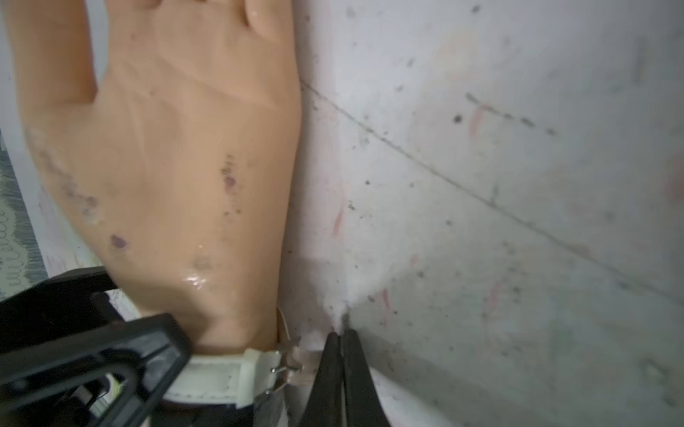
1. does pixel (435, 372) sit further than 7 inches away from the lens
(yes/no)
No
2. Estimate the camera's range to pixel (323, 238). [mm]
94 millimetres
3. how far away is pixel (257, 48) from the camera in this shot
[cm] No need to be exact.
7 centimetres
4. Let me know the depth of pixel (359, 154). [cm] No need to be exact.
8 centimetres
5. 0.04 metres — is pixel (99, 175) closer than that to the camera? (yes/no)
No
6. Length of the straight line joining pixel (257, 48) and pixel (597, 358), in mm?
118 millimetres
